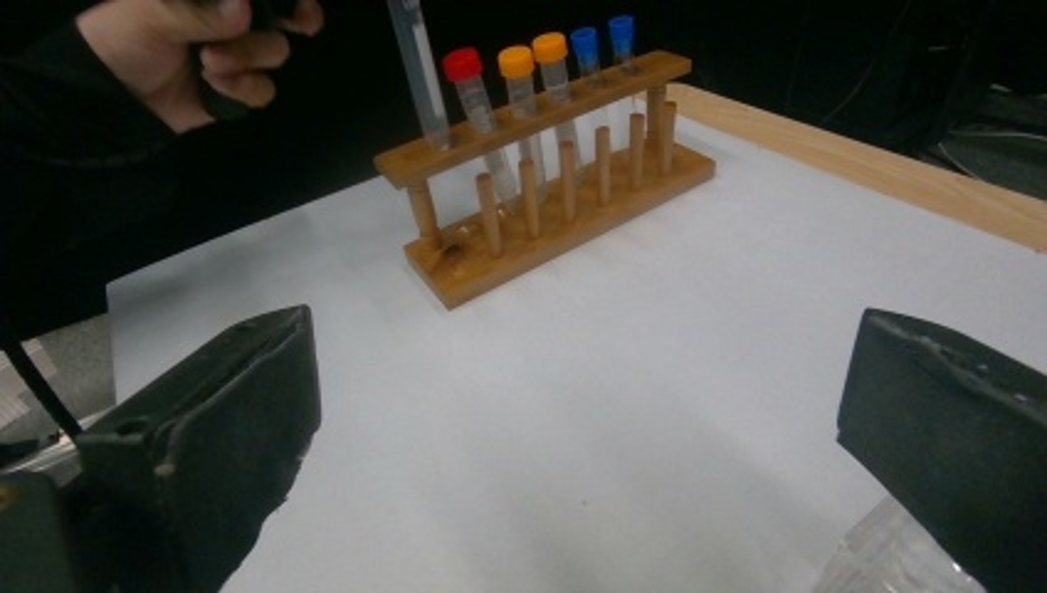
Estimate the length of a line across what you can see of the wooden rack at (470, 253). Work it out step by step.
Real size ≈ 19.5 cm
Edge pixels: (420, 229), (672, 132)
Size in pixels = √((672 − 420)² + (229 − 132)²) = 270 px
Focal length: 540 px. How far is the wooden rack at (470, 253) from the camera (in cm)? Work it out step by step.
Depth = focal length × real size / size in pixels = 540 × 19.5 / 270 = 39.0 cm
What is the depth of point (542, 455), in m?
0.259
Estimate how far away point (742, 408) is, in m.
0.265
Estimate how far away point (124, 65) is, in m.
0.286
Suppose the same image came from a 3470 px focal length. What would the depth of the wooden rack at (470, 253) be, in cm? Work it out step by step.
Depth = focal length × real size / size in pixels = 3470 × 19.5 / 270 = 250.6 cm
